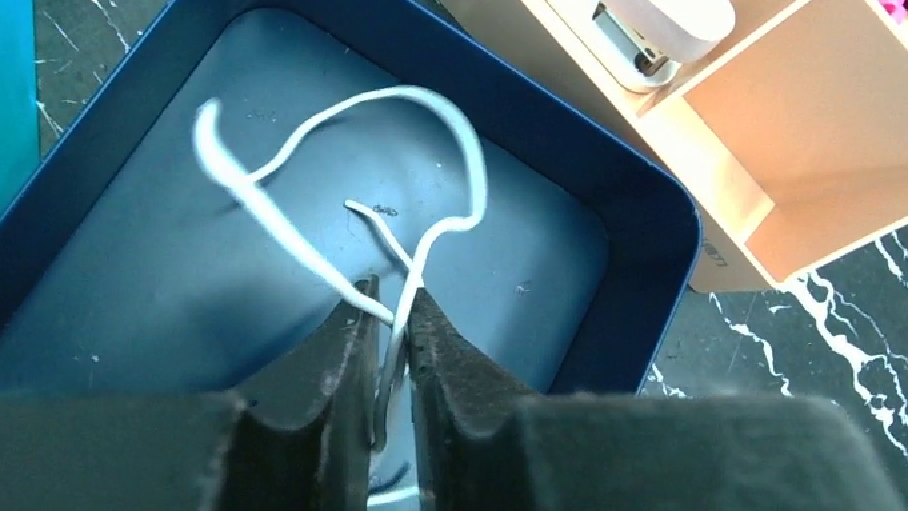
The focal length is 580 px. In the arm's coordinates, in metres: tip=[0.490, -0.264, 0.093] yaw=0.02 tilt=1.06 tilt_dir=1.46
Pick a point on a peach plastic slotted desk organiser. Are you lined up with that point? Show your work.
Peach plastic slotted desk organiser: at (807, 128)
Spot straight below the gripper: (349, 302)
Gap right in the picture ≈ 0.176 m
Gap up in the picture ≈ 0.069 m
Picture right, in the arm's axes = (cos(yaw), sin(yaw)) = (cos(0.02), sin(0.02)) = (1.000, 0.020)
Picture up, in the arm's axes = (-sin(yaw), cos(yaw)) = (-0.020, 1.000)
Move = gap right · picture right + gap up · picture up = 0.176 · (1.000, 0.020) + 0.069 · (-0.020, 1.000) = (0.175, 0.073) m
Target = tip + move = (0.490, -0.264) + (0.175, 0.073) = (0.665, -0.191) m
Length of the move = √(0.175² + 0.073²) = 0.190 m
Lined up (within 0.02 m)? 0.190 ≥ 0.02, so no
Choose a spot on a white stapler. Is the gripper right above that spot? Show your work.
White stapler: at (651, 18)
Spot straight below the gripper: (349, 302)
Gap right in the picture ≈ 0.096 m
Gap up in the picture ≈ 0.098 m
Picture right, in the arm's axes = (cos(yaw), sin(yaw)) = (cos(0.02), sin(0.02)) = (1.000, 0.020)
Picture up, in the arm's axes = (-sin(yaw), cos(yaw)) = (-0.020, 1.000)
Move = gap right · picture right + gap up · picture up = 0.096 · (1.000, 0.020) + 0.098 · (-0.020, 1.000) = (0.094, 0.100) m
Target = tip + move = (0.490, -0.264) + (0.094, 0.100) = (0.584, -0.164) m
Length of the move = √(0.094² + 0.100²) = 0.137 m
Lined up (within 0.02 m)? 0.137 ≥ 0.02, so no
